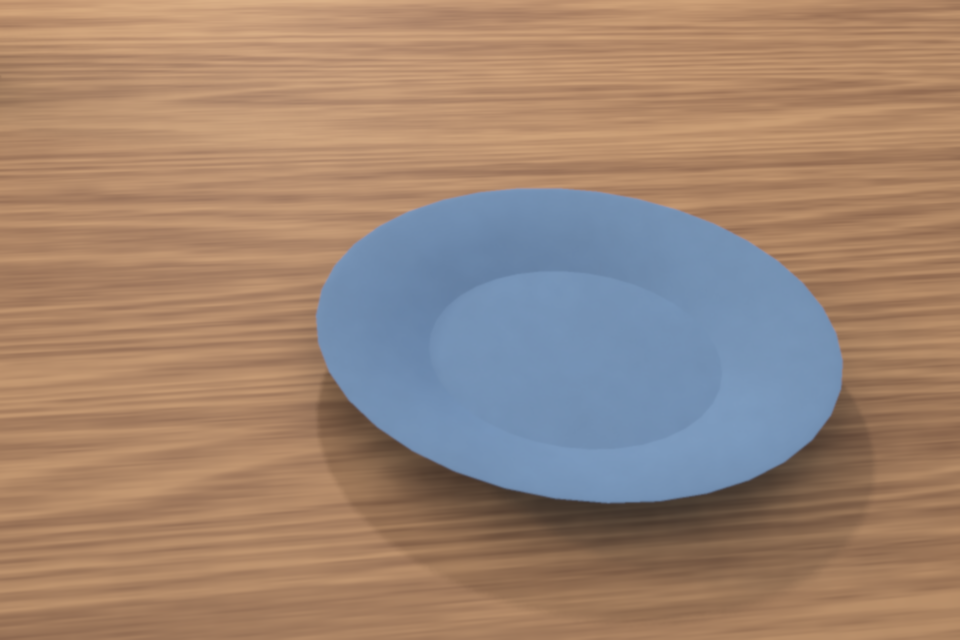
In this picture, how far from the camera is the plate at (579, 345), in cm? Digits only.
=> 56.8
What's the camera depth reading for the point at (248, 327), in cm? Digits only.
=> 56.8
Estimate how far from the lens the point at (371, 375) is. (in cm) Digits only.
=> 53.0
I wonder if the point at (618, 216) is further away from the camera than the point at (382, 412).
=> Yes.
